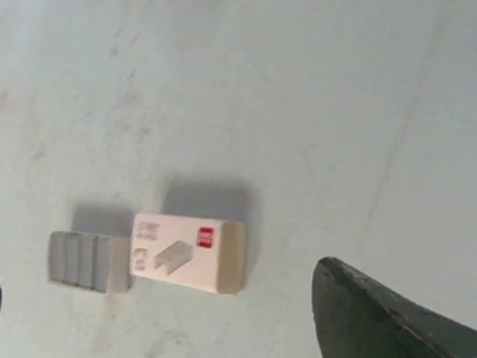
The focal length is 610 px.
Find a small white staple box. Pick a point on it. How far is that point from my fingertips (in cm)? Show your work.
Where the fingertips would meet: at (152, 270), depth ≈ 14.9 cm
Small white staple box: at (186, 248), depth ≈ 26.0 cm
Forward = object depth − fingertip depth = 26.0 − 14.9 = 11.1 cm
Right of the fingertips ≈ 1.4 cm
Down from the fingertips ≈ 0.4 cm
Straight-line distance = √(forward² + right² + down²) = √(11.1² + 1.4² + 0.4²) = 11.2 cm
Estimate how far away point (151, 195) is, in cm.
30.3
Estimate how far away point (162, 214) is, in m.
0.273
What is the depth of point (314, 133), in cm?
23.5
